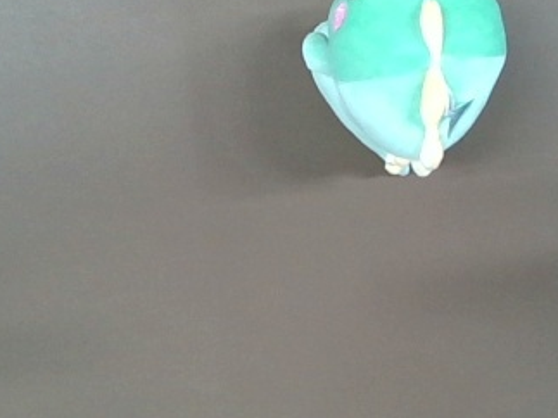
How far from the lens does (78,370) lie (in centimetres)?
60.4

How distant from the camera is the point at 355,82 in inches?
15.23

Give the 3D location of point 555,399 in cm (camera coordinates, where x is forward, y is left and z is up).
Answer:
(59.1, -24.9, -17.2)

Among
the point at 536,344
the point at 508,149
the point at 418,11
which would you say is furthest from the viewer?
the point at 536,344

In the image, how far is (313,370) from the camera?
59.5 centimetres

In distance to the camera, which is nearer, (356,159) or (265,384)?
(356,159)

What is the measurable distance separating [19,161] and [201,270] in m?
0.177

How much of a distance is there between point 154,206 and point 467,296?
0.279 m

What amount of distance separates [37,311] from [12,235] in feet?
0.231

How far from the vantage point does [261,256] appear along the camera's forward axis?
1.885 feet

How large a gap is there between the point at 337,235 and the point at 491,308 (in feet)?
0.490

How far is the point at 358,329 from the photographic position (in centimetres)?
58.5

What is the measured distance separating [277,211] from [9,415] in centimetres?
31.1

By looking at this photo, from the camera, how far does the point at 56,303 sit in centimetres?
59.1

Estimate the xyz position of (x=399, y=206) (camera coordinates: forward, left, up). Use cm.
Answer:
(56.0, -10.2, 0.2)

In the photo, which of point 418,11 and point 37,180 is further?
point 37,180

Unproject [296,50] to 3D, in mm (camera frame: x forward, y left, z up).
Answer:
(536, -14, 127)

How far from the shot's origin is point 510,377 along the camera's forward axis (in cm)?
58.9

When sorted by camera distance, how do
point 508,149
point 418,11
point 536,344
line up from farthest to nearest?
point 536,344 → point 508,149 → point 418,11

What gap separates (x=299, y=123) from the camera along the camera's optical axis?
54.9 centimetres

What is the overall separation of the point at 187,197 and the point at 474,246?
0.809 ft

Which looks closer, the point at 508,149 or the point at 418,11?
the point at 418,11

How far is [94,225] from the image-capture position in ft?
1.885
